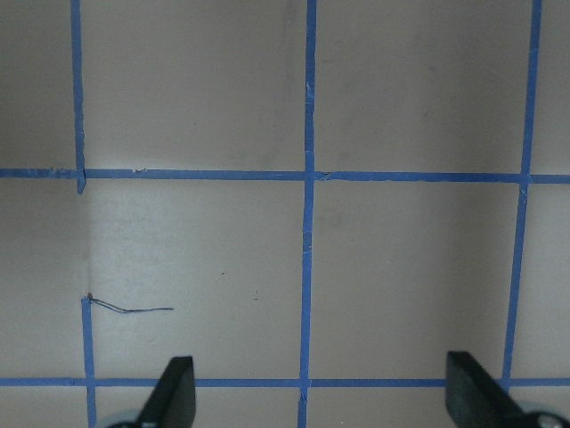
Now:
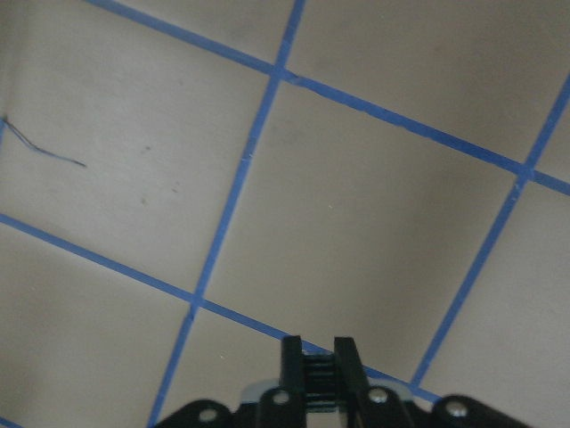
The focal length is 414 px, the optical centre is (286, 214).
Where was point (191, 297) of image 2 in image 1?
[299, 382]
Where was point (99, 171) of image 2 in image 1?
[187, 308]
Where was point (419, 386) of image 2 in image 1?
[510, 377]
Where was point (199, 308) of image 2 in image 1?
[309, 389]
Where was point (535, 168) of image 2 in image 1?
[530, 173]
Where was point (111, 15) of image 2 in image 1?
[158, 180]
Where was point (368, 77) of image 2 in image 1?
[380, 154]
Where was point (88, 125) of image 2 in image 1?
[165, 274]
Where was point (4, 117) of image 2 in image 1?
[89, 295]
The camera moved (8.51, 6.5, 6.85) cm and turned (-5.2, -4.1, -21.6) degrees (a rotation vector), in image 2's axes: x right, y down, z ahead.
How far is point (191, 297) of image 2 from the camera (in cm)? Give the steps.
In image 1: (299, 382)
Lens distortion: small
With the camera's turn undone = (299, 382) rotated by (5.2, 4.1, 21.6) degrees = (273, 339)
Disparity in x = 273 - 191 = 82 px
Pixels from centre = 273 - 286 = -13 px
Depth = (focal length · move right - pixels from centre · move ahead) / disparity = (414 · 8.51 - (-13) · 6.85) / 82 = (3523.14 - (-89.05)) / 82 = 3612.19 / 82 = 44.1 cm
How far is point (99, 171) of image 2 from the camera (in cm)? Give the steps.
In image 1: (187, 308)
Lens distortion: small
With the camera's turn undone = (187, 308) rotated by (5.2, 4.1, 21.6) degrees = (198, 233)
Disparity in x = 198 - 99 = 99 px
Pixels from centre = 198 - 286 = -88 px
Depth = (focal length · move right - pixels from centre · move ahead) / disparity = (414 · 8.51 - (-88) · 6.85) / 99 = (3523.14 - (-602.8)) / 99 = 4125.94 / 99 = 41.7 cm
